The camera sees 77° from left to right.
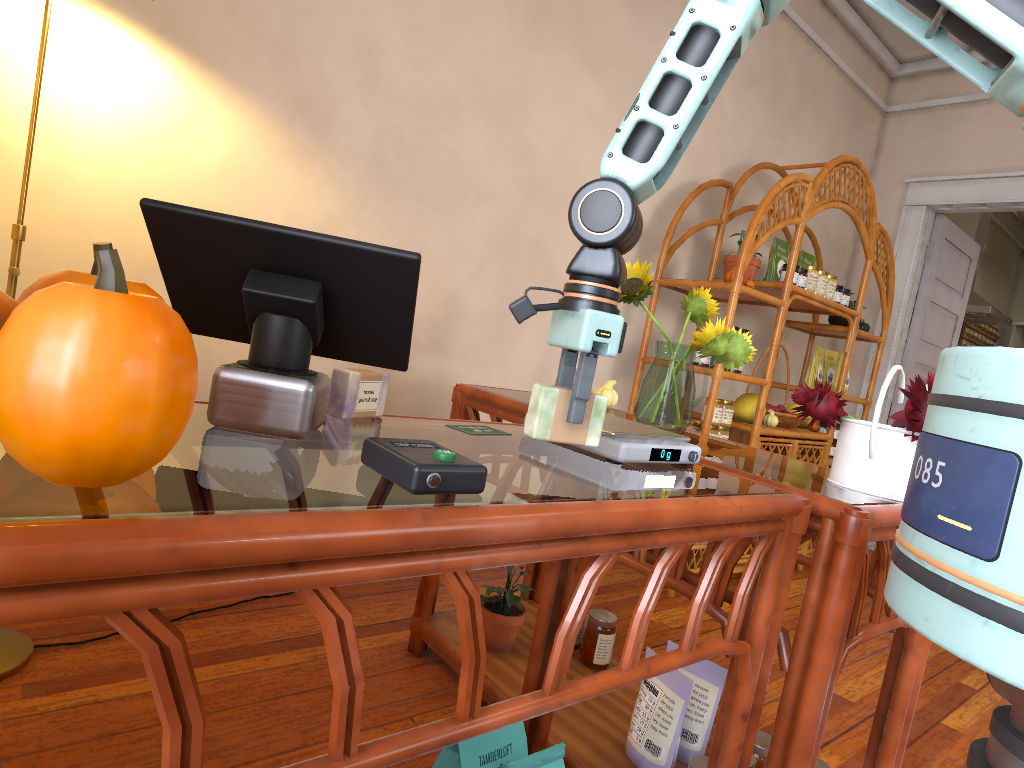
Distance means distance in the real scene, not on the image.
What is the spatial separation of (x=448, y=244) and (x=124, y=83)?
3.158 ft

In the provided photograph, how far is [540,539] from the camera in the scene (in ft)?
1.824

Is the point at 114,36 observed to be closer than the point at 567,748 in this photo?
No

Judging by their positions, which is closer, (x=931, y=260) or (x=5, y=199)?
(x=5, y=199)

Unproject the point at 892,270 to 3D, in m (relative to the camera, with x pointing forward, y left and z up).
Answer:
(3.193, -1.901, 0.567)

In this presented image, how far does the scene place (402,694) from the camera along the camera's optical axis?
147.3cm

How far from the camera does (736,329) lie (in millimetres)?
2476

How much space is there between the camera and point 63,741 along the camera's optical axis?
3.734ft

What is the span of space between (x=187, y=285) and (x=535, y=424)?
1.268 feet

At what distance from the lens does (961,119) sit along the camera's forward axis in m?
3.605

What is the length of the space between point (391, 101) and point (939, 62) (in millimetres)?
3474

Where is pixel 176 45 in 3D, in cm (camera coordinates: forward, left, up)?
(153.2, 80.4, 81.1)

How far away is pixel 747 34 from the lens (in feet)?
2.152

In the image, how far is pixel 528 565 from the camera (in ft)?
6.156

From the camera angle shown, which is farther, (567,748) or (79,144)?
(79,144)

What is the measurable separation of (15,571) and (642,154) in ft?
2.031

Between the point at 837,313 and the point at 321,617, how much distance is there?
117.14 inches

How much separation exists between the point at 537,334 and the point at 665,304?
77.4 cm

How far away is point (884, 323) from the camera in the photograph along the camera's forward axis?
3.257 m

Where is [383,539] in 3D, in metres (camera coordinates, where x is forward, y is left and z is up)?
(0.442, 0.089, -0.108)

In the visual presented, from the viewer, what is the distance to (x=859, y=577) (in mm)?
882

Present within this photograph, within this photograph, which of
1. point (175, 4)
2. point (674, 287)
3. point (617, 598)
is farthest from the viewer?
point (674, 287)

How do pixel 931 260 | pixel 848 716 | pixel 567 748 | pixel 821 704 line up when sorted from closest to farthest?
pixel 821 704 < pixel 567 748 < pixel 848 716 < pixel 931 260
